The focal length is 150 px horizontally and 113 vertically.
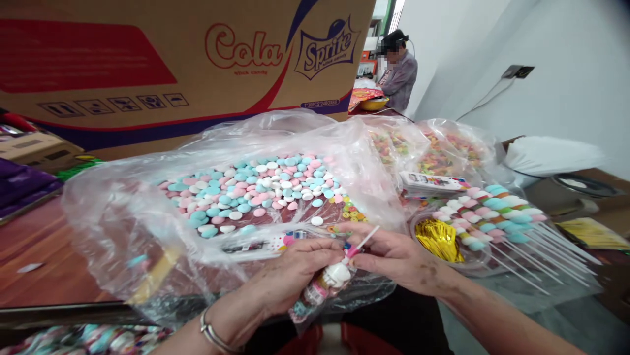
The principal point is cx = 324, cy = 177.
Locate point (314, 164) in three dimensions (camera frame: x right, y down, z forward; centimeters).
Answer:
(-2.4, -4.0, 36.5)

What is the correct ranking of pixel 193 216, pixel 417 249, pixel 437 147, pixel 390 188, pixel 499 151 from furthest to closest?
pixel 437 147, pixel 499 151, pixel 193 216, pixel 390 188, pixel 417 249

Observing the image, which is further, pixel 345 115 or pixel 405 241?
pixel 345 115

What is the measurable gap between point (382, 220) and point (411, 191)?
13.9 centimetres

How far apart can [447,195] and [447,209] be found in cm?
5.8

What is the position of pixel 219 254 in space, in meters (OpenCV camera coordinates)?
(-0.176, 0.173, 0.258)

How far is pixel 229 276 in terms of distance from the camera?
0.23 metres

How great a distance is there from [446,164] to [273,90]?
553 millimetres

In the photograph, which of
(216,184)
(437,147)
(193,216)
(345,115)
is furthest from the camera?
(345,115)

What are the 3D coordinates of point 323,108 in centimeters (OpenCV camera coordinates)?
(-0.5, -30.0, 51.0)

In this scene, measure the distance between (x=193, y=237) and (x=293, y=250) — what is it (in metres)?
0.19

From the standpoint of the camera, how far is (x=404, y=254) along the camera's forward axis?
0.563 feet

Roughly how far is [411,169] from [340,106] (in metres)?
0.37

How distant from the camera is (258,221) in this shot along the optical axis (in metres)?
0.33

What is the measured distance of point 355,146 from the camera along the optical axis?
0.30 metres

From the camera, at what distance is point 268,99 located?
0.40 m

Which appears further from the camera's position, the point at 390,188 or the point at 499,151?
the point at 499,151

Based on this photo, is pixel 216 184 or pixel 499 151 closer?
pixel 216 184

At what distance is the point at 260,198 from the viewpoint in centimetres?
35.2

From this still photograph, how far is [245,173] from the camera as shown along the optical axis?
1.163 ft

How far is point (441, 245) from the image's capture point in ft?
0.94

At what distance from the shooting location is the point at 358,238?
0.654ft

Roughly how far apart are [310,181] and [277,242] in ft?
0.62
